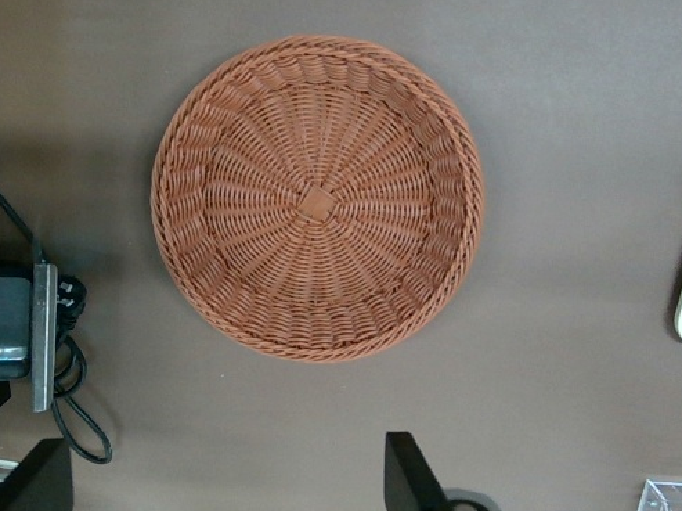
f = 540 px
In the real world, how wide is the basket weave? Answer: 29 centimetres
